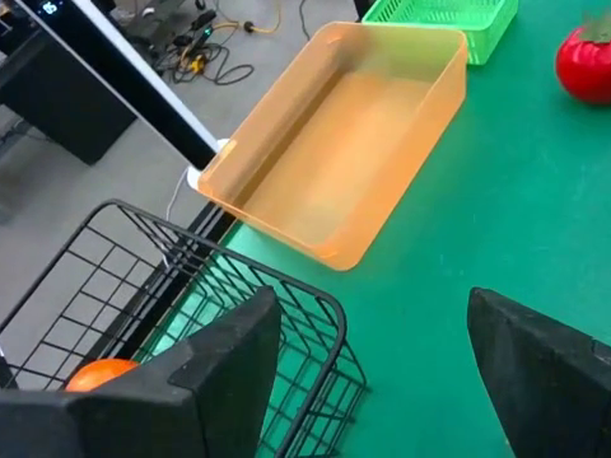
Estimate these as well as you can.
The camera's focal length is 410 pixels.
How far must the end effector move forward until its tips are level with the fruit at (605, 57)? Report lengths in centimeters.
26 centimeters
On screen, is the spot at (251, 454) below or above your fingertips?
below
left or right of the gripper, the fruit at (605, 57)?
right
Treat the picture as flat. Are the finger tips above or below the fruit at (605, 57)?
below
